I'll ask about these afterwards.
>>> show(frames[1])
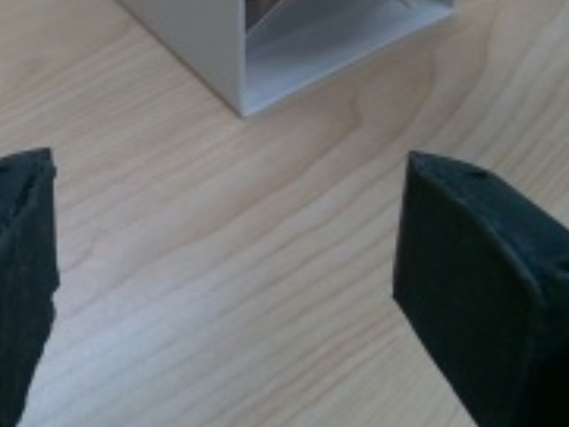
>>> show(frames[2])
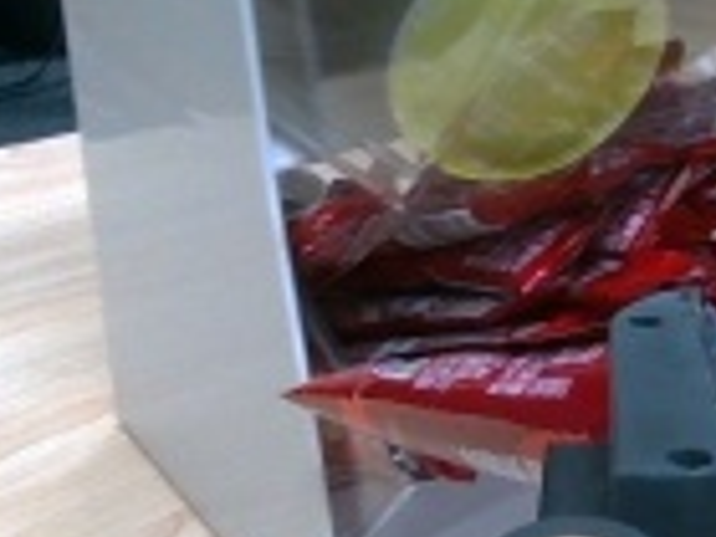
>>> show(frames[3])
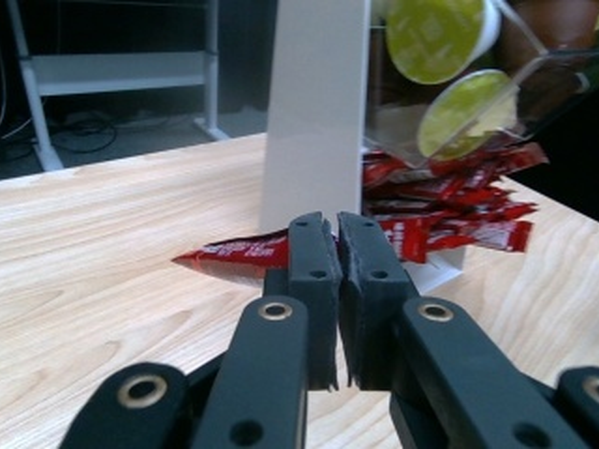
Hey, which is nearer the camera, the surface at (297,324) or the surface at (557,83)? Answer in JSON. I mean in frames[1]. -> {"estimate": "surface at (297,324)"}
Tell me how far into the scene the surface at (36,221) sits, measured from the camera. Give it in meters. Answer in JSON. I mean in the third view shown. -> {"estimate_m": 0.338}
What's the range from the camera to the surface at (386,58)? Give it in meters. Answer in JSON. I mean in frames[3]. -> {"estimate_m": 0.211}
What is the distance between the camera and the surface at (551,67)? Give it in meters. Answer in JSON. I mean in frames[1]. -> {"estimate_m": 0.338}
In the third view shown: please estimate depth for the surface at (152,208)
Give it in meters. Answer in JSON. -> {"estimate_m": 0.377}
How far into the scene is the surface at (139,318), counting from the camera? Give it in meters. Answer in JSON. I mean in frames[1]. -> {"estimate_m": 0.218}
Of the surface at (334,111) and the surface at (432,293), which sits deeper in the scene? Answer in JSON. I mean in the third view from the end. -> {"estimate": "surface at (334,111)"}
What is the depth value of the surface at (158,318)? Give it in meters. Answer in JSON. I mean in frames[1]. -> {"estimate_m": 0.219}
